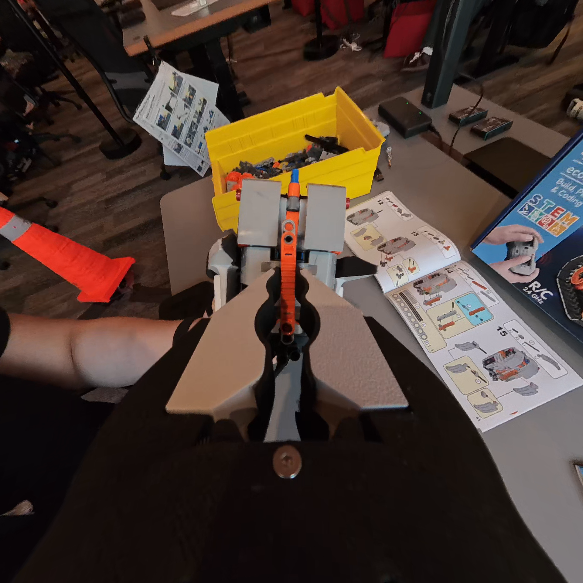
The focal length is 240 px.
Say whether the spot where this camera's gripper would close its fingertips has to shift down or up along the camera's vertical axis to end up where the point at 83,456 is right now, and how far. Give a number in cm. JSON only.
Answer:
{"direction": "down", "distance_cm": 19.3}

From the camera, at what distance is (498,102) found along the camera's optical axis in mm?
1646

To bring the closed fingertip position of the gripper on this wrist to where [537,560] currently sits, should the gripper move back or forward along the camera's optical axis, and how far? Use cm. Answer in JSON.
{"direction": "back", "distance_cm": 11.2}

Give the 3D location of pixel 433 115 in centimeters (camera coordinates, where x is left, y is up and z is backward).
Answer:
(-31.5, 39.2, -54.3)

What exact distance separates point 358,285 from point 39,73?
478.0cm

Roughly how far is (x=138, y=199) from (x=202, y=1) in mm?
1239

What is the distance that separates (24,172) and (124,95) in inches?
70.84

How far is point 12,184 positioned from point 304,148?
134.53 inches

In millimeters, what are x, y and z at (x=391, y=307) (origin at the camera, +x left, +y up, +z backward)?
(-141, -22, -345)

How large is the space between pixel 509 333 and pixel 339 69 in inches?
116.36

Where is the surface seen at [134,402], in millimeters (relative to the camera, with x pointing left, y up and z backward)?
(42, -30, -66)

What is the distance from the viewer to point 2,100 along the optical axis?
2062 mm

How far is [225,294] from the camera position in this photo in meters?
0.170

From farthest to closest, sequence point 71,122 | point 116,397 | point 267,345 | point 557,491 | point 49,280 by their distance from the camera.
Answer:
point 71,122 → point 49,280 → point 116,397 → point 557,491 → point 267,345

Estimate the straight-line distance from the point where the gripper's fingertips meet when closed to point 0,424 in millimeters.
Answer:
311

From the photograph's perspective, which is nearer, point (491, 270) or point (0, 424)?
point (0, 424)

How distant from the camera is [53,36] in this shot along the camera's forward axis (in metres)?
4.846

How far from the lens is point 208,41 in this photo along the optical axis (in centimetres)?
115.3

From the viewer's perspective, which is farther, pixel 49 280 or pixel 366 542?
pixel 49 280

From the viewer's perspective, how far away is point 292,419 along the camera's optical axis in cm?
29.7

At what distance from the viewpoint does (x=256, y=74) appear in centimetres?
263.1

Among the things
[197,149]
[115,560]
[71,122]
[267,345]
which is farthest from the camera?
[71,122]

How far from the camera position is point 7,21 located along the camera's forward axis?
2.685m

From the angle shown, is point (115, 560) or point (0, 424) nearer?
point (115, 560)

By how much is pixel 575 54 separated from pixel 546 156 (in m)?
2.517

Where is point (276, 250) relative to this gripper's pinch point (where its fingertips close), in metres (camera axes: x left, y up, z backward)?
(0.008, 0.013, -0.002)

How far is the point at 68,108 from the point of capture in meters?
3.201
